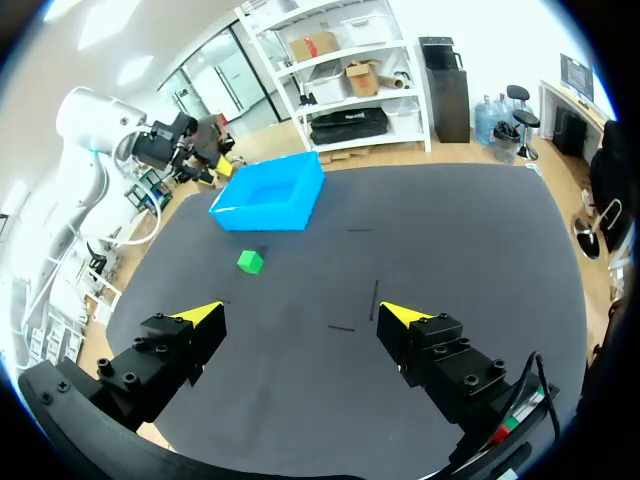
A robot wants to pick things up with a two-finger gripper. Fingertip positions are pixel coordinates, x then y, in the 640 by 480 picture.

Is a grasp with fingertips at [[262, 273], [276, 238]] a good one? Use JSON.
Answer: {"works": false, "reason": "slips"}

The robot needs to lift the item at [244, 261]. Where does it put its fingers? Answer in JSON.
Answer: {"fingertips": [[245, 282], [263, 248]]}

